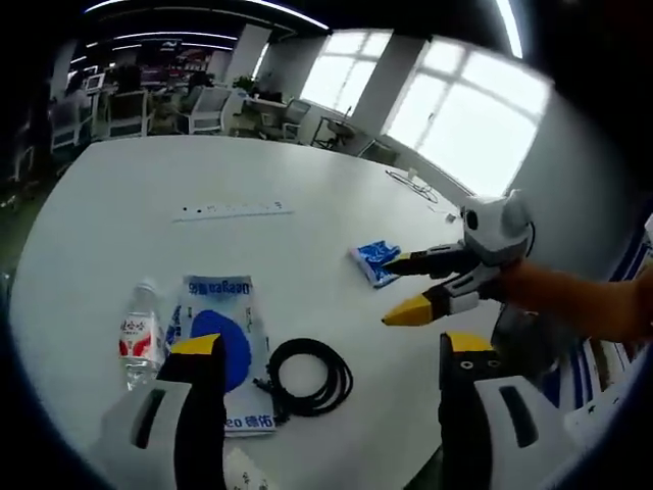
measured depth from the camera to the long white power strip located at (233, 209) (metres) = 0.433
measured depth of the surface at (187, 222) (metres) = 0.346
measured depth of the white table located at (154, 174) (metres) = 0.404
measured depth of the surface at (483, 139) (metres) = 1.691
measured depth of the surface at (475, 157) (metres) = 1.812
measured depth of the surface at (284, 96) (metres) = 3.077
